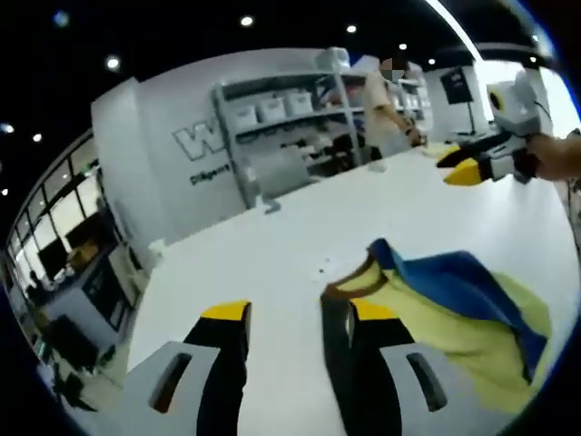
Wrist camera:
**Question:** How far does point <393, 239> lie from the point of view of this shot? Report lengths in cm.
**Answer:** 39.6 centimeters

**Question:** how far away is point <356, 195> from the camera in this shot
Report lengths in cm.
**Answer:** 69.8 centimeters

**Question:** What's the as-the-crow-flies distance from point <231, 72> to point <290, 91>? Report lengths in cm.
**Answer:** 92.2 centimeters

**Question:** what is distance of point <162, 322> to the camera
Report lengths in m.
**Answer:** 0.315 meters

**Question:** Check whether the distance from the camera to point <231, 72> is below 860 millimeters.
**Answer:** No

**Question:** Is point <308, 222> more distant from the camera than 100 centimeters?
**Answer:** No

